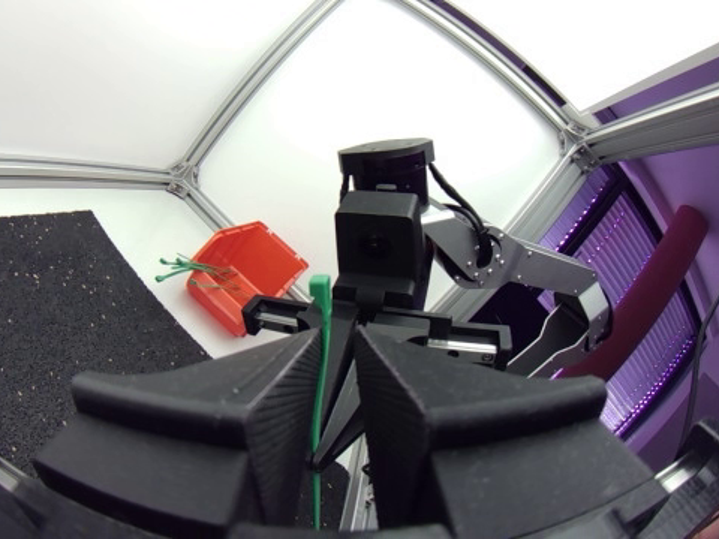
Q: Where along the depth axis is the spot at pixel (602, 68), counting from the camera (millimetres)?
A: 418 millimetres
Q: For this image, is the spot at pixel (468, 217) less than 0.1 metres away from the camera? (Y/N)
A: N
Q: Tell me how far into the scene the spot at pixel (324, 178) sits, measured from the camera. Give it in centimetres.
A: 76.5 centimetres
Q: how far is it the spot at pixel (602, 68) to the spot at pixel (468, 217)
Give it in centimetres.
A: 50.9 centimetres
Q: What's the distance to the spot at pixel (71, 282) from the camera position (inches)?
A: 12.3 inches
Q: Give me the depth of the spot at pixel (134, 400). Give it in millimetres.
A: 34 millimetres
